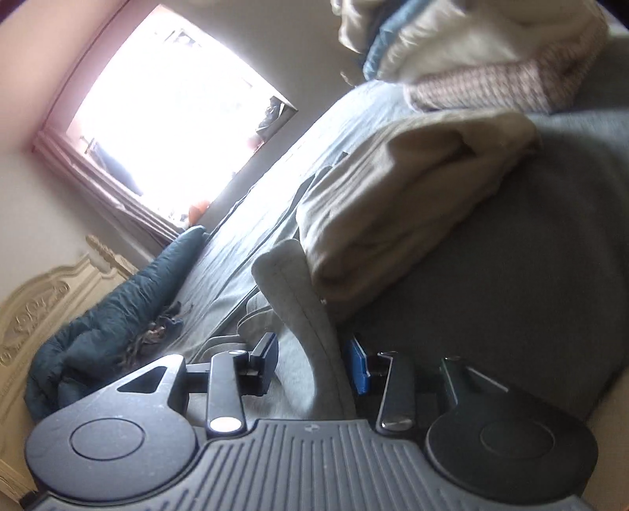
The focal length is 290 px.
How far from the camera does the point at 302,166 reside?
0.804 metres

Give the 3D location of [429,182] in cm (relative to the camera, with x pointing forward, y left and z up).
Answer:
(17.7, -7.7, 5.8)

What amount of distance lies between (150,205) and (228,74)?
1453mm

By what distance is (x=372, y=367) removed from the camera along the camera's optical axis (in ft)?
0.307

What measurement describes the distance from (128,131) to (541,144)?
3054 mm

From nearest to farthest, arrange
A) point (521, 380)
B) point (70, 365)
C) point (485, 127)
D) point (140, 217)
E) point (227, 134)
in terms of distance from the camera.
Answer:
point (521, 380)
point (485, 127)
point (70, 365)
point (140, 217)
point (227, 134)

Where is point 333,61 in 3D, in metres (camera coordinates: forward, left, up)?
(1.827, -0.158, 1.596)

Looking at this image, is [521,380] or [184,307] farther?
[184,307]

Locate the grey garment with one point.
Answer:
(299, 315)

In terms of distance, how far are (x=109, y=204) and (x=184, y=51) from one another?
1564 mm

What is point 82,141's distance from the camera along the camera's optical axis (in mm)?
1928

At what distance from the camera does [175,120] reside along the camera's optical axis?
7.606 feet

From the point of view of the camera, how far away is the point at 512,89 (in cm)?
20.3

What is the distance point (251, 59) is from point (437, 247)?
2323 mm

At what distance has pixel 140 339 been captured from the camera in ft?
2.606

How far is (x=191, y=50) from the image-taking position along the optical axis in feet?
6.478

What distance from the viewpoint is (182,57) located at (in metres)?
2.001

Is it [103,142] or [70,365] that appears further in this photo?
[103,142]
